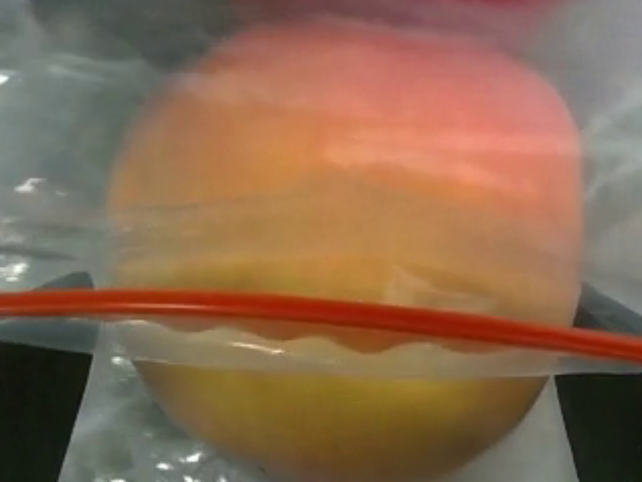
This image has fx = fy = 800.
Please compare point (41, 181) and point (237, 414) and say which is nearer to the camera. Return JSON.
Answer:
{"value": "point (237, 414)"}
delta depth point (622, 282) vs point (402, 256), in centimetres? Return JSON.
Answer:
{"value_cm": 5.4}
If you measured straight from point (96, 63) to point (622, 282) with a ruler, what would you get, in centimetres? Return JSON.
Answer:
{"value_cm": 12.9}
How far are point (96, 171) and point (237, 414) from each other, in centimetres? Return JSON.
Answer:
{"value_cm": 8.3}
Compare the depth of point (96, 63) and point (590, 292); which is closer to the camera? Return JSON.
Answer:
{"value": "point (590, 292)"}
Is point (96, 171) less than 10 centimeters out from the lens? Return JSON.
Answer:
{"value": false}
